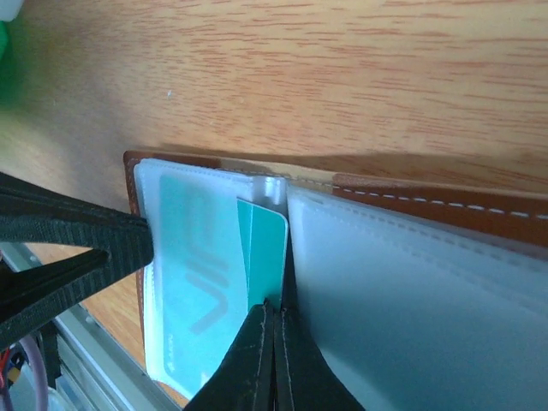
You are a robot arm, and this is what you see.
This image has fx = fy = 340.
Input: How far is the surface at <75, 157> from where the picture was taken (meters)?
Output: ~0.177 m
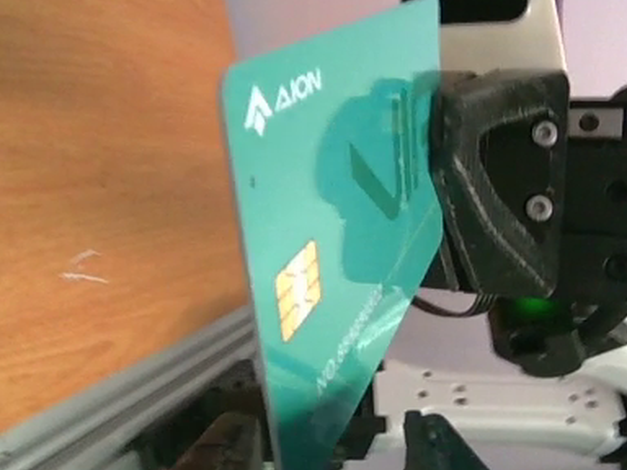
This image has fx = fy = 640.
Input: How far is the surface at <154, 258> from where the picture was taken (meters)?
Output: ~0.520 m
